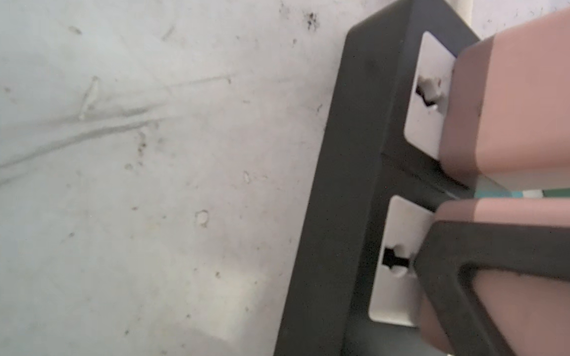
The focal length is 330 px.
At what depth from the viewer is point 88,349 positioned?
85 millimetres

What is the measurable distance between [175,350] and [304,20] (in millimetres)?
105

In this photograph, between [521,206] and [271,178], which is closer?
[521,206]

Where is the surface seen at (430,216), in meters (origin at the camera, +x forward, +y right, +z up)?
(0.099, 0.045, -0.011)

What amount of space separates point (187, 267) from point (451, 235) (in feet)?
0.239

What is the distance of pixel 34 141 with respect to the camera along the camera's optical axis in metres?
0.084

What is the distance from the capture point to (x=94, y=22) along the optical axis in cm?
9.1

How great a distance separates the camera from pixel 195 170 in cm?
10.0

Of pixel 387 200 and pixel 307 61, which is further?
pixel 307 61

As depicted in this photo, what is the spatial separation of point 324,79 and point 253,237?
5.8 centimetres

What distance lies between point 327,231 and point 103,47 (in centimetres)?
7.3

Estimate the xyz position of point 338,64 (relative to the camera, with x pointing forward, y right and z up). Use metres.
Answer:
(0.126, 0.020, 0.038)

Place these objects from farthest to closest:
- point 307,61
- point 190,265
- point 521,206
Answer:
point 307,61
point 190,265
point 521,206

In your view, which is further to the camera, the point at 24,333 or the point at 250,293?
the point at 250,293

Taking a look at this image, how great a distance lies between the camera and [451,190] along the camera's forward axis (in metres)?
0.104

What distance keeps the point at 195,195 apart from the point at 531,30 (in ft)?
0.335

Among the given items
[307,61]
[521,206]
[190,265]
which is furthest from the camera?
[307,61]

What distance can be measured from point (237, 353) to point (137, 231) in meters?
0.045

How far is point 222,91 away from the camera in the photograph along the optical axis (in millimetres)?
105

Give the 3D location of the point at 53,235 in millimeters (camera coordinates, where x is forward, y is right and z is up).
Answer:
(84, -53, -13)

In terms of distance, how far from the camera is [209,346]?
98 millimetres

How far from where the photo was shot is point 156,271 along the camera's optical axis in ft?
0.305

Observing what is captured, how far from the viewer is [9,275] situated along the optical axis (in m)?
0.080
